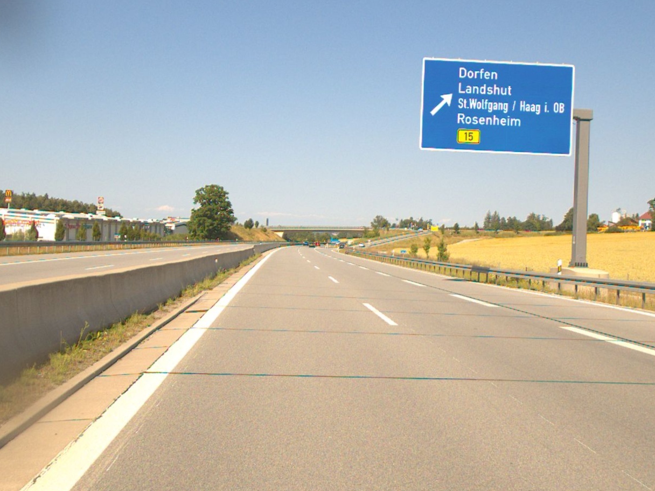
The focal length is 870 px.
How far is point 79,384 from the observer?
9.03m

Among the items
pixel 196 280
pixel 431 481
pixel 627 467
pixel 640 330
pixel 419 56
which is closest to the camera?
pixel 431 481

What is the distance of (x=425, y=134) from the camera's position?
130ft

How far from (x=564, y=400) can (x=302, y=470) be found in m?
3.95

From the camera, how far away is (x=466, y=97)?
39734mm

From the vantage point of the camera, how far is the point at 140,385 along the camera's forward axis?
29.8ft

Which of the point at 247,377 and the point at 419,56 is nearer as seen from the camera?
the point at 247,377

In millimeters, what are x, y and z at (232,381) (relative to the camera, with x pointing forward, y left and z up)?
(9503, 1036, -1423)

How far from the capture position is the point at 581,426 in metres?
7.52

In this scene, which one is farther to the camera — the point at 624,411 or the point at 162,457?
the point at 624,411

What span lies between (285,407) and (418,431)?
1.56 m

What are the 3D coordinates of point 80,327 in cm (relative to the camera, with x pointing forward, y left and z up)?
(1204, 343, -108)

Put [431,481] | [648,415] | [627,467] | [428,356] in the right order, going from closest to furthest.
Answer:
[431,481] → [627,467] → [648,415] → [428,356]

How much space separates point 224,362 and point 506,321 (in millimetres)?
9044

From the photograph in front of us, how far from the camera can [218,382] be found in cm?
940

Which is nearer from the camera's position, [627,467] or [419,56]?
[627,467]

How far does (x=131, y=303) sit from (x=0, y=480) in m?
10.5

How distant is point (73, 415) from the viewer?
7.62m

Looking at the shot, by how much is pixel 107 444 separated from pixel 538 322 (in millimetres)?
13488

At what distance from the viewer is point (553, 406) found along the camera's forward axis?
27.3 feet

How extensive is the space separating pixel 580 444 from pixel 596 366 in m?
4.85

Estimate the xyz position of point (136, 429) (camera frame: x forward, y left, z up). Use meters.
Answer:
(6.95, 1.53, -1.40)

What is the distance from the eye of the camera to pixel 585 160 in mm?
40253
